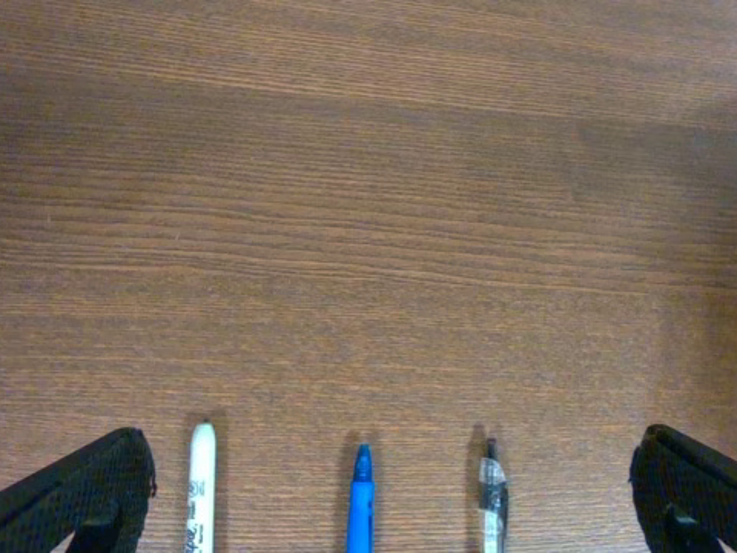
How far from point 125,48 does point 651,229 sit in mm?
315

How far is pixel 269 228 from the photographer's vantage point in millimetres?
267

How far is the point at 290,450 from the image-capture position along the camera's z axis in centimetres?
24.4

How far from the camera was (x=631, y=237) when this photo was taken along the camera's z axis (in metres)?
0.274

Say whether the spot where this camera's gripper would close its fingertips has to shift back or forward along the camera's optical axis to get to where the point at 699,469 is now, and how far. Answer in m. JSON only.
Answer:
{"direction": "back", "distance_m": 0.022}

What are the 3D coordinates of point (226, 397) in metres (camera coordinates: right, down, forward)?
(-0.069, 0.059, 0.248)

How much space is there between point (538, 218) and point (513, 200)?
0.017 metres

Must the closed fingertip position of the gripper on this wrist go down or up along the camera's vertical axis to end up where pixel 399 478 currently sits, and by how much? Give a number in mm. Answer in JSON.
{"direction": "down", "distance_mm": 65}

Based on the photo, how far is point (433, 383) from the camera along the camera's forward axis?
0.253m

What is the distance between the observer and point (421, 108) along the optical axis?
0.285 metres

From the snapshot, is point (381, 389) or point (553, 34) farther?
point (553, 34)

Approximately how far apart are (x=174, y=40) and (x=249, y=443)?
22.4 cm

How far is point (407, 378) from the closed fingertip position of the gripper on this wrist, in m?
0.160

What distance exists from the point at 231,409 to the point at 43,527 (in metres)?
0.180

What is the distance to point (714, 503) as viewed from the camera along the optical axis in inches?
2.72

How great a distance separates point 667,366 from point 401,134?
19.4cm

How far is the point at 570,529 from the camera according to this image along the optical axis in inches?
9.48

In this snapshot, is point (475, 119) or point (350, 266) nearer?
point (350, 266)

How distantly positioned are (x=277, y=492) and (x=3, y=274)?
0.172 meters

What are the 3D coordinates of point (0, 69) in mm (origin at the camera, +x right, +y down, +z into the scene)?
(-197, -111, 279)

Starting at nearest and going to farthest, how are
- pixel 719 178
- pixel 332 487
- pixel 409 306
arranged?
1. pixel 332 487
2. pixel 409 306
3. pixel 719 178

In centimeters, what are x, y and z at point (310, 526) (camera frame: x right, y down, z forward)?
(-2.7, 11.8, 23.7)

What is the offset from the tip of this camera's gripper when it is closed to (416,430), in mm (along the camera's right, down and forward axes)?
(19, 43, 153)

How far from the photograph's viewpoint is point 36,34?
284 millimetres

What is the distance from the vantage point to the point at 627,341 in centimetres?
26.2

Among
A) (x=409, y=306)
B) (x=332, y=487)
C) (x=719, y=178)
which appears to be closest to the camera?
(x=332, y=487)
